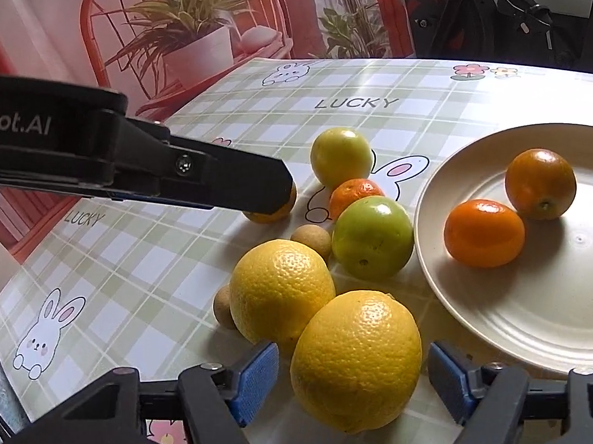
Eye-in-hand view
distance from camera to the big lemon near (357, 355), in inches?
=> 5.7
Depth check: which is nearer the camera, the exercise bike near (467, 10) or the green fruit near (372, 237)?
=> green fruit
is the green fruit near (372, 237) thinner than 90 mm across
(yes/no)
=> Yes
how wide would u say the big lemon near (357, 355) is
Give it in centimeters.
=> 5.0
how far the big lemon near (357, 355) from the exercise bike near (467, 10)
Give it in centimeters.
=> 115.3
